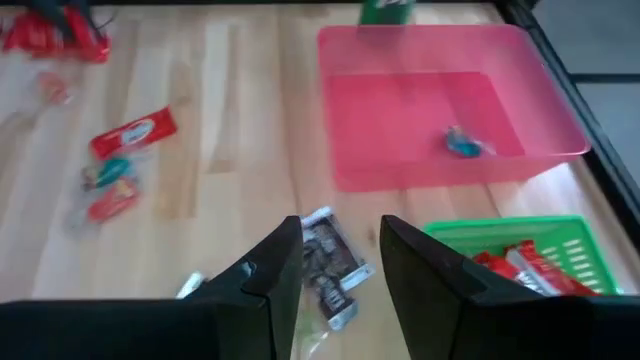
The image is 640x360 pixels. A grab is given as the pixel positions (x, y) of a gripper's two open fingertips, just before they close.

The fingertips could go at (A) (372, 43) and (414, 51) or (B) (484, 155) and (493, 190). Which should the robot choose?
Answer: B

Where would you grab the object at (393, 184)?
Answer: [[477, 154], [493, 191]]

